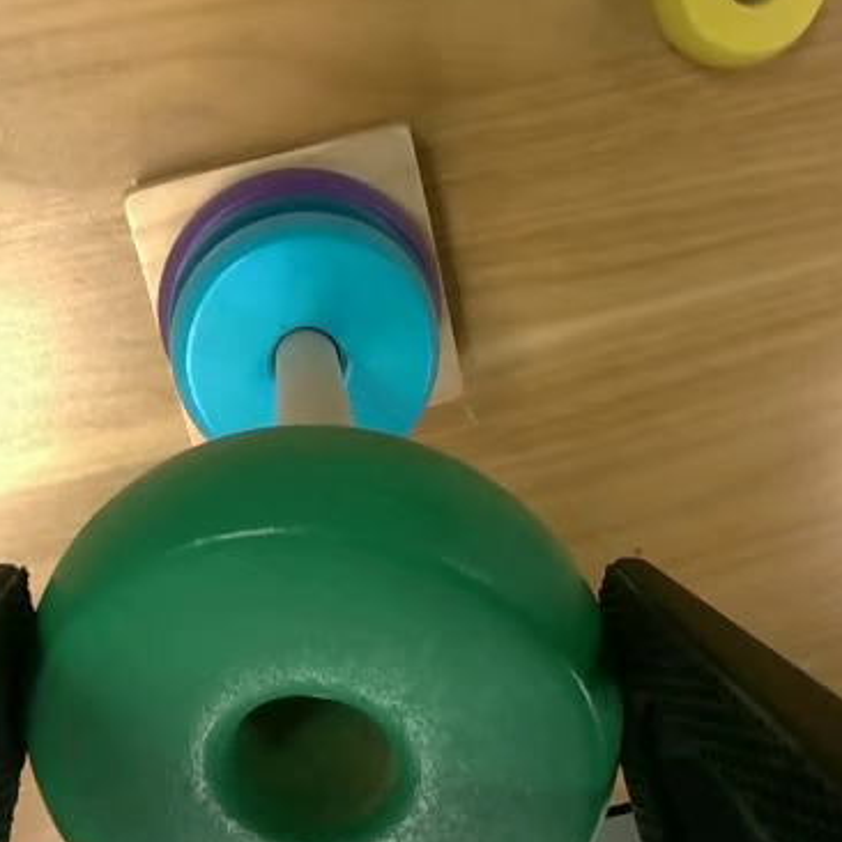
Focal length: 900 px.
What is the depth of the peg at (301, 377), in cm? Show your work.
Real size ≈ 1.3 cm
Opposite edges: (277, 379), (341, 376)
Apparent size = √((341 − 277)² + (379 − 376)²) = 64 px
Depth = focal length × real size / apparent size = 900 × 1.3 / 64 = 18.3 cm
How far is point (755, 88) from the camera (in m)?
0.276
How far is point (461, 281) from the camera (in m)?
0.285
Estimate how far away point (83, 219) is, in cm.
27.3
